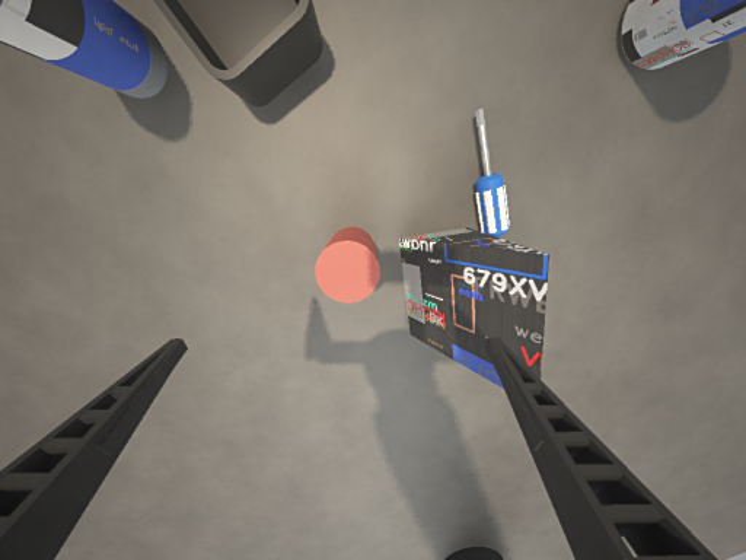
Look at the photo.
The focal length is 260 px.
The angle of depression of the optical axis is 71°.
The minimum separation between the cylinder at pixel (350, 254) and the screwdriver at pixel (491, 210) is 0.084 metres.
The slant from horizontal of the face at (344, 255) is 0°.
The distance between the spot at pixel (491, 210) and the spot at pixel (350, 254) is 0.114 metres.
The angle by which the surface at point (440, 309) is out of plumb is 30°.
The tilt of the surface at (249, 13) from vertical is 90°.
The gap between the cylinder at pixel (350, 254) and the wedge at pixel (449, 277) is 0.020 metres.
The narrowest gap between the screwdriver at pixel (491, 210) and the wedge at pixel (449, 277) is 0.007 metres.
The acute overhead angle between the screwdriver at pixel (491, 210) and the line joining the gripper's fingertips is 74°.
